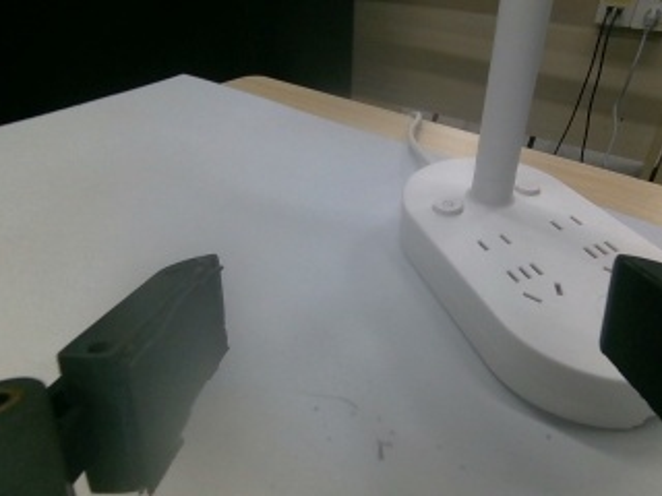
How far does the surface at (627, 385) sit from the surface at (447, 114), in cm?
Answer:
About 149.1 centimetres.
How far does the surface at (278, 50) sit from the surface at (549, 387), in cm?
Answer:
About 101.5 centimetres.
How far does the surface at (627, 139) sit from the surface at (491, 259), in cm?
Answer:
About 131.1 centimetres.
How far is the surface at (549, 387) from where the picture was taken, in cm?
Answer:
Roughly 16.2 centimetres.
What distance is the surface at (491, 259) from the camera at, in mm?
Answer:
Its depth is about 200 millimetres.
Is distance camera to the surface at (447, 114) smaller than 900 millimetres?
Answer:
No
